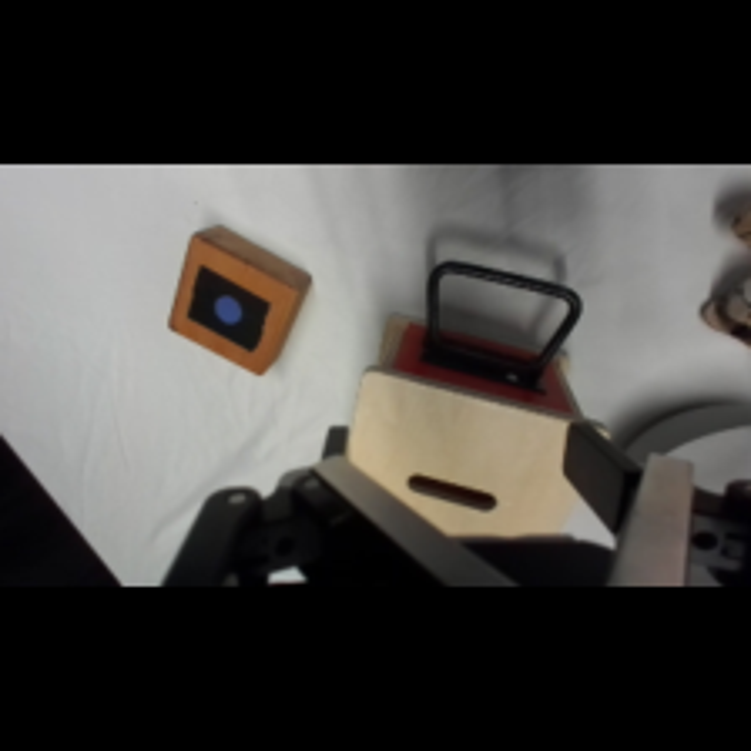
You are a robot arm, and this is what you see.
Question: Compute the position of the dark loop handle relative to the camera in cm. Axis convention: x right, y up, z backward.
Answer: (4.6, 2.2, -29.0)

